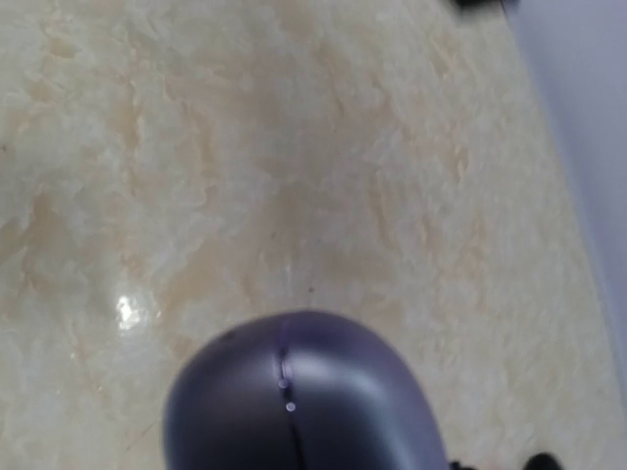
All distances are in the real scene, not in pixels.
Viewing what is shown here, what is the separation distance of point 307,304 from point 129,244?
0.402 ft

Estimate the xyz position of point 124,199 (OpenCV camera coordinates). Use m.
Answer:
(-0.110, -0.022, 0.289)

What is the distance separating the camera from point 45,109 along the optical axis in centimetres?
27.8

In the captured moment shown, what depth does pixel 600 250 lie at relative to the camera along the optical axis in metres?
0.586

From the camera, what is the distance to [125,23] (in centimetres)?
32.5

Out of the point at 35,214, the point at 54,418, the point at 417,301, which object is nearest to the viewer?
the point at 54,418

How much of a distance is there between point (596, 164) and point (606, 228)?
0.272 ft

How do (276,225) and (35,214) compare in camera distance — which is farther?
(276,225)

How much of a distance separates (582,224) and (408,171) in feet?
1.012

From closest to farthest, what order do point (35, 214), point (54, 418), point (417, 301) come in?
point (54, 418) < point (35, 214) < point (417, 301)

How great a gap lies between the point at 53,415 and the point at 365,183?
0.906 feet

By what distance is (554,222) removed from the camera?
0.536 meters

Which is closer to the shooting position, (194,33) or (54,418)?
(54,418)

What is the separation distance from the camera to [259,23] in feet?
1.281

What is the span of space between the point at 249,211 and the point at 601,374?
1.456 feet

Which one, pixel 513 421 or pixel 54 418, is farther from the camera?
pixel 513 421

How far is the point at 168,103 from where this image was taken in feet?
1.066

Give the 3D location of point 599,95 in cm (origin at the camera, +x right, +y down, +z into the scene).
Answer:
(37.4, -18.0, 57.7)

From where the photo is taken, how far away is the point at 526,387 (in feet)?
1.409

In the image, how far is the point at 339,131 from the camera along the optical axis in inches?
15.70

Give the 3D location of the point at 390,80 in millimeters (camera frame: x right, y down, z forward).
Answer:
(77, -145, 454)

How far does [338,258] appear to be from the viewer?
1.180ft

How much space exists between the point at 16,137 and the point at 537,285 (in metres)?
0.472
